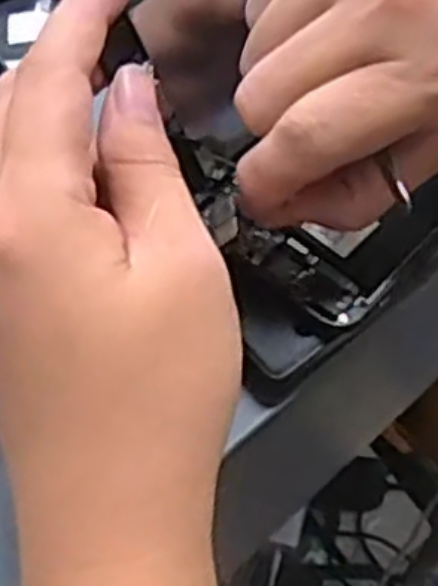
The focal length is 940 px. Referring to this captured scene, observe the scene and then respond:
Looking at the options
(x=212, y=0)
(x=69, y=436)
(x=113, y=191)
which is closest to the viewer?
(x=69, y=436)

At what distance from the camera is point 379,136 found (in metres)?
0.263

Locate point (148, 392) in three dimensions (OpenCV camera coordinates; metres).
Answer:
(-0.018, 0.025, 0.246)

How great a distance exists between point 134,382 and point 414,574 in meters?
0.591

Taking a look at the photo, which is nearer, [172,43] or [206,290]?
[206,290]

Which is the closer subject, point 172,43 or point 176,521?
point 176,521

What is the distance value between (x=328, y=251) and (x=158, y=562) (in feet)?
0.400

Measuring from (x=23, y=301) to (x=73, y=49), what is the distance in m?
0.073

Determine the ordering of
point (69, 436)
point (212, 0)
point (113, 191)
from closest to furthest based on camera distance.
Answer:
point (69, 436) < point (113, 191) < point (212, 0)

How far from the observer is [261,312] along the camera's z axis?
314 millimetres

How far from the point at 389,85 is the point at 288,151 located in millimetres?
35

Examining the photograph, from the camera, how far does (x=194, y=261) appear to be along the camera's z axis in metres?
0.259

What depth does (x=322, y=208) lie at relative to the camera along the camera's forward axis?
0.988ft

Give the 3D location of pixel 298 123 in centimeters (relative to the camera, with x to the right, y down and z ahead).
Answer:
(2.3, -4.9, 26.3)

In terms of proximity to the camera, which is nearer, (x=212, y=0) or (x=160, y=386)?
(x=160, y=386)

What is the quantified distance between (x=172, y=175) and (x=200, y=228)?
0.79 inches

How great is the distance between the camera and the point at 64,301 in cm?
24.1

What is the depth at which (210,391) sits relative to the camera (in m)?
0.258

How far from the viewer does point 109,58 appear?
0.976 feet

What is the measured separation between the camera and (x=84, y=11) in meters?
0.272

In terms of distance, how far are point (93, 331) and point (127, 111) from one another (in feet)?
0.255

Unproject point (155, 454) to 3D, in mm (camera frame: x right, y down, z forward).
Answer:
(-15, 40, 245)

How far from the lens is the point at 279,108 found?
0.272 meters
